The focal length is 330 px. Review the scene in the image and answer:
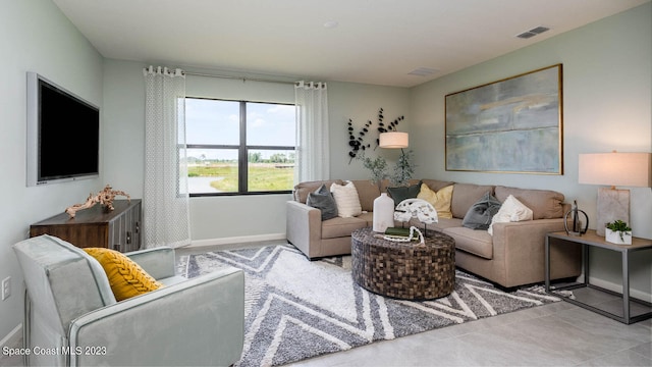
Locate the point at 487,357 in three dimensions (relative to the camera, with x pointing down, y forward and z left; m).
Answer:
(1.01, 1.95, -0.94)

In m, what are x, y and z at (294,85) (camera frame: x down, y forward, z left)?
(-1.47, 5.00, 0.46)

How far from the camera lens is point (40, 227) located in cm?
225

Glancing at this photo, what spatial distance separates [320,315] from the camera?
2.48 metres

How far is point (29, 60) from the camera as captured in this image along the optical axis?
228cm

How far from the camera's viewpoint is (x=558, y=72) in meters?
3.38

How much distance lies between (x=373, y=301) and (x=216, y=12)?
2.79m

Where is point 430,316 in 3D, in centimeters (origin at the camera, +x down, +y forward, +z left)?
(97, 245, -76)

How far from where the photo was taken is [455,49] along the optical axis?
3.84m

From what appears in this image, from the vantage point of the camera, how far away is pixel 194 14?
294 centimetres

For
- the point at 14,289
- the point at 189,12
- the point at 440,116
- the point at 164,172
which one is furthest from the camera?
the point at 440,116

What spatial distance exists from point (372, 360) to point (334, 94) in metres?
4.14

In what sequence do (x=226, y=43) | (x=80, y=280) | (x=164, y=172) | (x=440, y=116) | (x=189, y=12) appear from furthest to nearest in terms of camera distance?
1. (x=440, y=116)
2. (x=164, y=172)
3. (x=226, y=43)
4. (x=189, y=12)
5. (x=80, y=280)

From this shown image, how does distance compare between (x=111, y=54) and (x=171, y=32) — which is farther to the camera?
(x=111, y=54)

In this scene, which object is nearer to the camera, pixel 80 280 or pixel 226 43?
pixel 80 280

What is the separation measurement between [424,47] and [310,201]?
2.23 meters

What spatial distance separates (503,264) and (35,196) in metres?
3.70

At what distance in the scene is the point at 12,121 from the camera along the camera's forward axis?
2.11 metres

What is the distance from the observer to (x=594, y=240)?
8.72 feet

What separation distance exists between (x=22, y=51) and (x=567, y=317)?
422 cm

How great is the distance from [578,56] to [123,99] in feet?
16.6

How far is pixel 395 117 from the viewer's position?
18.6 ft

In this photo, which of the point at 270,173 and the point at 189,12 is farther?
the point at 270,173
